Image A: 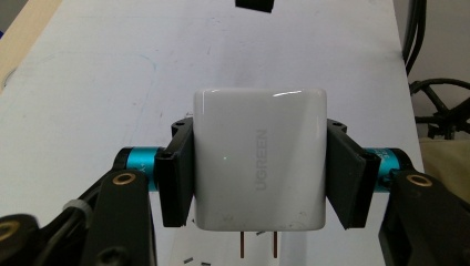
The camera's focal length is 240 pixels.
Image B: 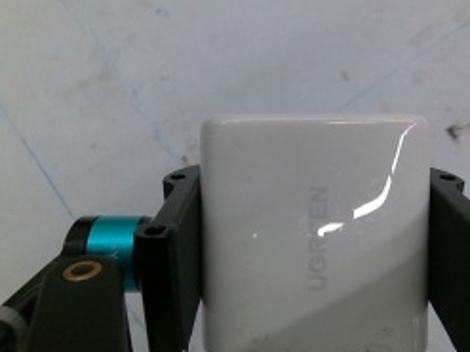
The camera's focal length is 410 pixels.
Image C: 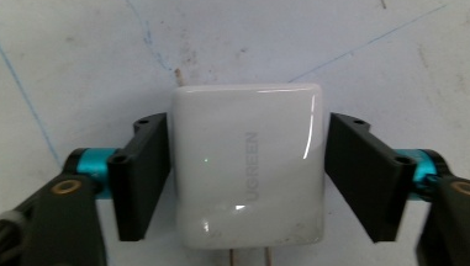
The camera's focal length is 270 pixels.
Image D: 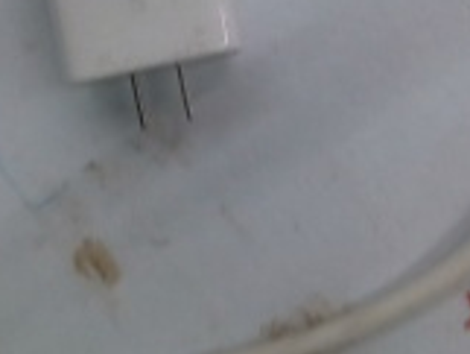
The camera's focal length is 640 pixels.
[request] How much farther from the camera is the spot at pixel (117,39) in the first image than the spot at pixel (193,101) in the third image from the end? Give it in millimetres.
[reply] 136 millimeters
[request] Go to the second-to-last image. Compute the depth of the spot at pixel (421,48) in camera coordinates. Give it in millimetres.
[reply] 110 millimeters
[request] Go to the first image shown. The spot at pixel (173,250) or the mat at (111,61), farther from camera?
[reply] the mat at (111,61)
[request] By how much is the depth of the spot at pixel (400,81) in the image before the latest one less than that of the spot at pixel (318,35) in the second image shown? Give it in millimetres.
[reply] 93 millimeters
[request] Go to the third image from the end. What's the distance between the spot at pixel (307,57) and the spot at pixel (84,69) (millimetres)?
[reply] 108 millimeters
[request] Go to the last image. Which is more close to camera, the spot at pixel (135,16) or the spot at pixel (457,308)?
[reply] the spot at pixel (135,16)
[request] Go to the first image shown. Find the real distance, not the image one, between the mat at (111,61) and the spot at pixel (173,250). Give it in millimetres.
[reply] 258 millimeters
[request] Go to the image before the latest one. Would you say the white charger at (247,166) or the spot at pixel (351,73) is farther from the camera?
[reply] the spot at pixel (351,73)
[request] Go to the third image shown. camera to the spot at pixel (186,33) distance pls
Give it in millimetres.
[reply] 102 millimeters
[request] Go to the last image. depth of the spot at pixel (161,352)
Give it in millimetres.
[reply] 193 millimeters
